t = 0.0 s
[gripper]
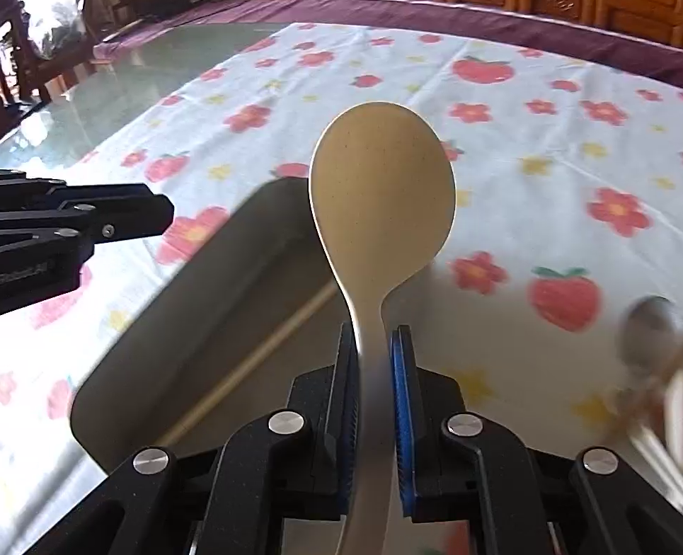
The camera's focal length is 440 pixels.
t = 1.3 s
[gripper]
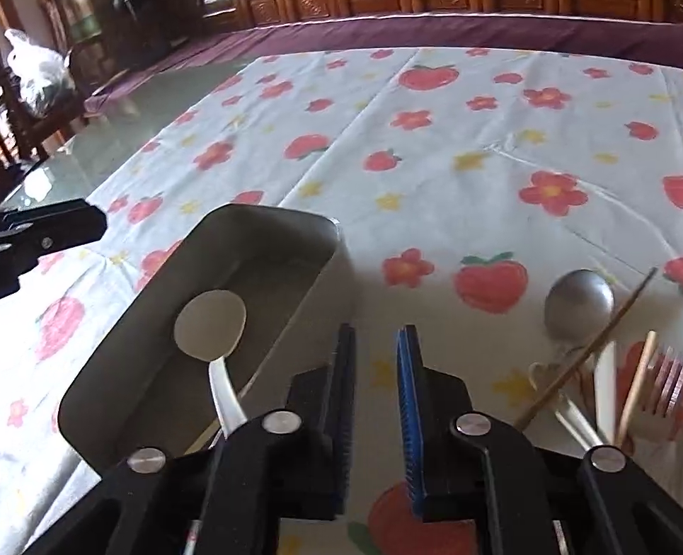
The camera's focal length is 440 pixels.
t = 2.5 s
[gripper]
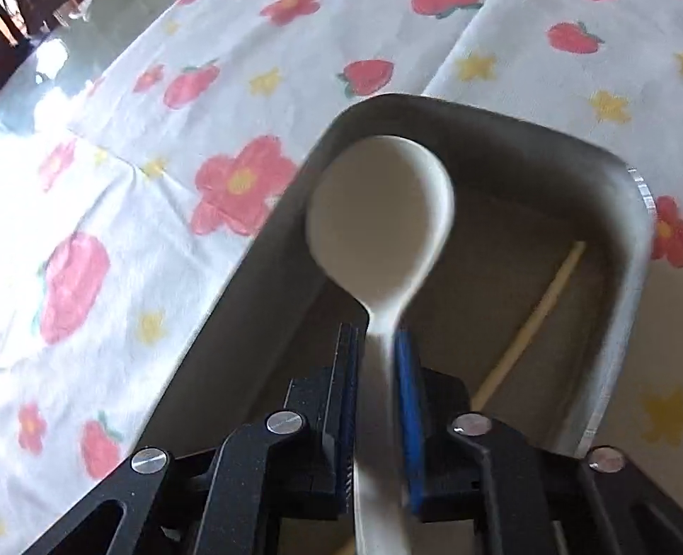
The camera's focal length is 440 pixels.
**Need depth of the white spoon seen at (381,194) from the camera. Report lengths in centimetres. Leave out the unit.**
15.7

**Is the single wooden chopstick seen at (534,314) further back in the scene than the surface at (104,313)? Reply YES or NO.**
NO

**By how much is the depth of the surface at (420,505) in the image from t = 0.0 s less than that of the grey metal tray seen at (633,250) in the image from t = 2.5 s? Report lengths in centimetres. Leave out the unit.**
5.5

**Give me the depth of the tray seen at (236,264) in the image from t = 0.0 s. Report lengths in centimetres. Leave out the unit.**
27.6

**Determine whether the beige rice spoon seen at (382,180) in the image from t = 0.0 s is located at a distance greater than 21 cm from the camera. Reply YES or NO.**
NO

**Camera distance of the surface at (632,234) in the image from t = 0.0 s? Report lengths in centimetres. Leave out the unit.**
27.4

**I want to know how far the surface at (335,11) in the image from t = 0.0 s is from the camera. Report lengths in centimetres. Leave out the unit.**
105.5

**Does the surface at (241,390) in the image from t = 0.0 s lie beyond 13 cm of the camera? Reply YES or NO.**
YES

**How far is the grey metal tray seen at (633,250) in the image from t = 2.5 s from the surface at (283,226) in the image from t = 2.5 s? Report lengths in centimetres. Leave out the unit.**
12.3

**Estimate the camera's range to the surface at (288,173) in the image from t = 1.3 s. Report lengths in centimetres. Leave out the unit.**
42.9

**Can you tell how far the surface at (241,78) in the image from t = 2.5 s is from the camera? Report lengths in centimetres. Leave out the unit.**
27.8

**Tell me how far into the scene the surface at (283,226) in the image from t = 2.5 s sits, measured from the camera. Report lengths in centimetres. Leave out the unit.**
15.7

